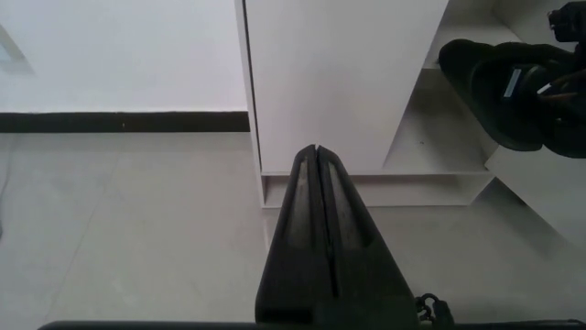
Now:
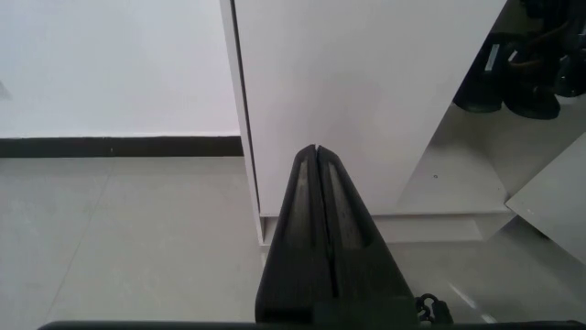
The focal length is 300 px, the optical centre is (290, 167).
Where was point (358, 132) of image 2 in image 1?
[347, 88]
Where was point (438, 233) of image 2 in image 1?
[425, 198]
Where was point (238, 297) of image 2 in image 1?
[242, 252]
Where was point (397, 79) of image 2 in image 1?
[378, 36]
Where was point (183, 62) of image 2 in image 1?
[192, 39]
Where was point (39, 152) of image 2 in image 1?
[56, 128]
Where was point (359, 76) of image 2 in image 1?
[346, 33]
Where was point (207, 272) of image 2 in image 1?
[213, 231]
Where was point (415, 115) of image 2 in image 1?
[395, 71]
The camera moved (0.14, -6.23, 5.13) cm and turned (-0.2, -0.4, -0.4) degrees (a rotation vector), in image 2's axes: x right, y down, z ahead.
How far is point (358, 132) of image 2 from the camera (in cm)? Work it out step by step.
Same point in image 1: (347, 88)
Lens distortion: small
Corrected for the turn = (347, 88) rotated by (0.2, 0.4, 0.4) degrees = (350, 87)
Shift in y = 87 − 132 = -45 px
Pixels from centre = 87 − 167 = -80 px
Depth = (focal length × move down − pixels from centre × move ahead) ÷ shift = (300 × (-6.23) − (-80) × 5.13) ÷ (-45) = (-1869 − (-410.4)) ÷ (-45) = -1458.6 ÷ (-45) = 32.4 cm
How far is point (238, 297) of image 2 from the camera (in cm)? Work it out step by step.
Same point in image 1: (242, 252)
Lens distortion: small
Corrected for the turn = (242, 252) rotated by (0.2, 0.4, 0.4) degrees = (244, 250)
Shift in y = 250 − 297 = -47 px
Pixels from centre = 250 − 167 = 83 px
Depth = (focal length × move down − pixels from centre × move ahead) ÷ shift = (300 × (-6.23) − 83 × 5.13) ÷ (-47) = (-1869 − 425.79) ÷ (-47) = -2294.79 ÷ (-47) = 48.8 cm
